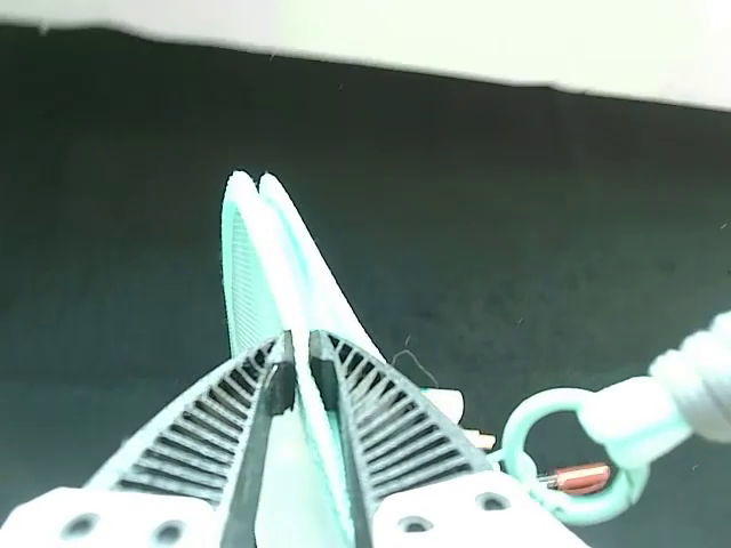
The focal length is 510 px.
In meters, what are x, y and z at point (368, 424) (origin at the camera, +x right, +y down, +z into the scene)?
(0.001, 0.029, 0.100)

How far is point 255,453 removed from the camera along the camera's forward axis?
0.099 meters

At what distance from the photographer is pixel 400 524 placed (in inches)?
2.94

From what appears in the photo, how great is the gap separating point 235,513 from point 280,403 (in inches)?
1.46

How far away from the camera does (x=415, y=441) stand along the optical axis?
0.308ft

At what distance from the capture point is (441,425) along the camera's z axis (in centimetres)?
9.7

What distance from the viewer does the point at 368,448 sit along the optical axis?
9.4 centimetres

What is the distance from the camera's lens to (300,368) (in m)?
0.130

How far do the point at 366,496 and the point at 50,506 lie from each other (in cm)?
4.6

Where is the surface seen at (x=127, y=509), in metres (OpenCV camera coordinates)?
(-0.033, 0.033, 0.072)

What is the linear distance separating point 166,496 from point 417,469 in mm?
40

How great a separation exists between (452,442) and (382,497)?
1.7 cm

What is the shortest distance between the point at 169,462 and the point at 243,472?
1.3cm

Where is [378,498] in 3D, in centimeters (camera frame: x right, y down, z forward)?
(0.2, 3.6, 8.3)

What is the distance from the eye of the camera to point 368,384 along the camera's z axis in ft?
0.364

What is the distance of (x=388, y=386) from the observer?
0.363 feet

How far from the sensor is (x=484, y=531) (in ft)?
0.237
